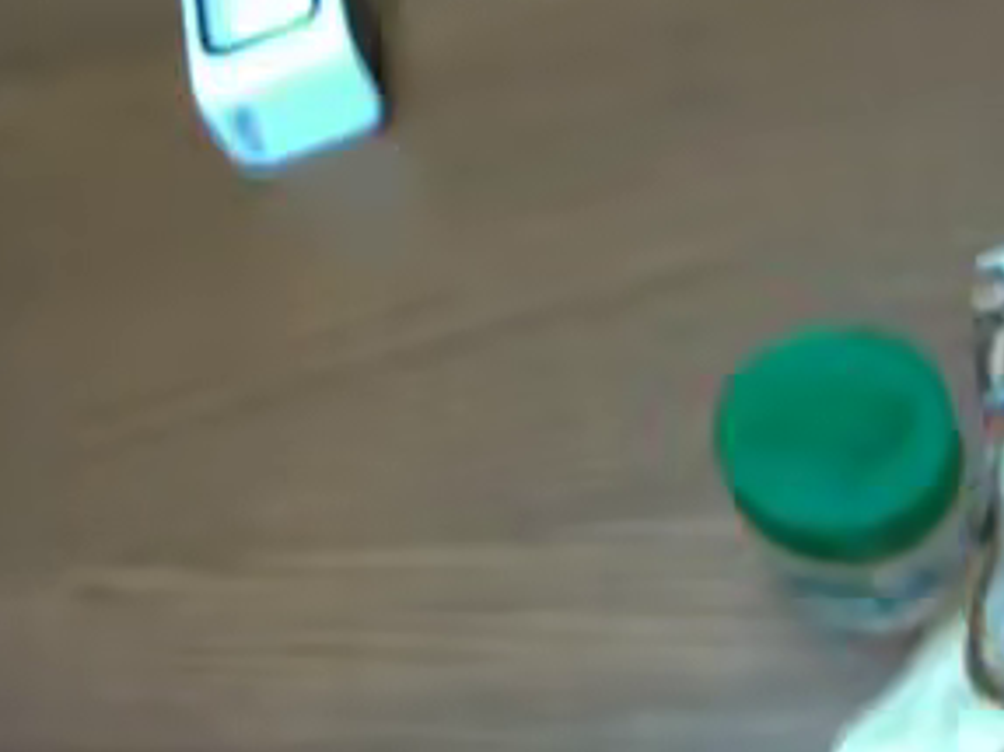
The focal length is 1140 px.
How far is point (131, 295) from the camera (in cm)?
59.5
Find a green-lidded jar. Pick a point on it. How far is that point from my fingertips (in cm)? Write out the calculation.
Where the fingertips would meet: pixel (498, 632), depth ≈ 9.5 cm
Green-lidded jar: pixel (834, 417), depth ≈ 31.0 cm
Forward = object depth - fingertip depth = 31.0 - 9.5 = 21.5 cm
Right of the fingertips ≈ 9.1 cm
Down from the fingertips ≈ 2.1 cm
Distance = √(forward² + right² + down²) = √(21.5² + 9.1² + 2.1²) = 23.4 cm
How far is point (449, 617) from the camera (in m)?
0.409
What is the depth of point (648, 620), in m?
0.381
